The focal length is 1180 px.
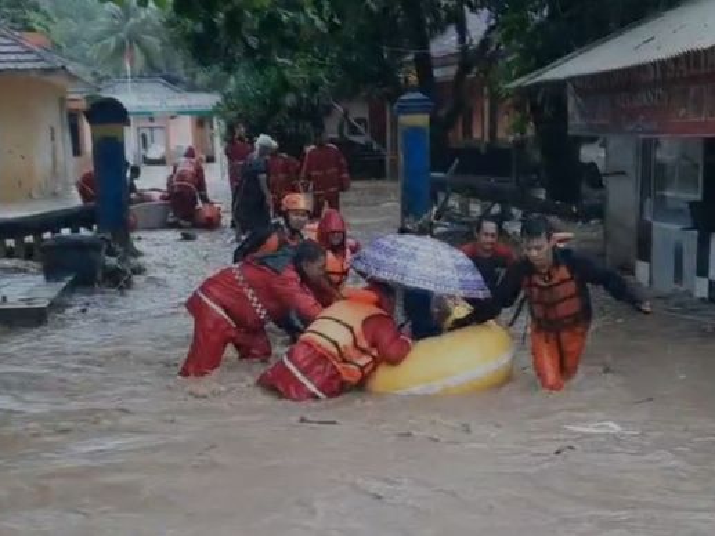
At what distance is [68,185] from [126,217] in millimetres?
18310

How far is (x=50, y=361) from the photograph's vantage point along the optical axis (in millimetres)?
9363

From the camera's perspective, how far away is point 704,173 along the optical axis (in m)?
10.7

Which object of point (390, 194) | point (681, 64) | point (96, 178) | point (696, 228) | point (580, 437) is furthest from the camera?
point (390, 194)

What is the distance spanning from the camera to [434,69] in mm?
30111

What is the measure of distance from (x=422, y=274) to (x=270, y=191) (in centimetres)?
962

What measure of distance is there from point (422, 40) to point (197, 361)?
1710 centimetres

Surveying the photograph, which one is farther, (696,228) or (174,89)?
(174,89)

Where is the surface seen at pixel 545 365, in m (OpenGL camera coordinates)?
(1.22, -0.63, -7.64)

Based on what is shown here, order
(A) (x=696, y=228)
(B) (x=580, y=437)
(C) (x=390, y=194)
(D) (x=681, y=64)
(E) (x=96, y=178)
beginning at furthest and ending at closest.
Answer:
(C) (x=390, y=194) > (E) (x=96, y=178) > (A) (x=696, y=228) > (D) (x=681, y=64) > (B) (x=580, y=437)

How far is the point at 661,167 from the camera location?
38.9 feet

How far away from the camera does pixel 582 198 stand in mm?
19673

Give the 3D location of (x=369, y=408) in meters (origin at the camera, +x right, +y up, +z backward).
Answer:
(0.08, -0.87, -7.25)

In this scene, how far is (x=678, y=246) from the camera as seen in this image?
11339 millimetres

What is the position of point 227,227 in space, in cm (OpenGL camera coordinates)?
(-229, 72, -2073)

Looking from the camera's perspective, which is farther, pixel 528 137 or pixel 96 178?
pixel 528 137

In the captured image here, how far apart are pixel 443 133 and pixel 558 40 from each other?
39.7ft

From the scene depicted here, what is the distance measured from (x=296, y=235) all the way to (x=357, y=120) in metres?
29.6

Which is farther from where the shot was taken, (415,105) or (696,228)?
(415,105)

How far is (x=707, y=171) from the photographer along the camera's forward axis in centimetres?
1070

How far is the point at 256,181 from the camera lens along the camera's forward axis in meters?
15.8

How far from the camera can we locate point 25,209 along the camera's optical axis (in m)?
27.1

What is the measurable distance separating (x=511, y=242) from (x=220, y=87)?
38.4 meters
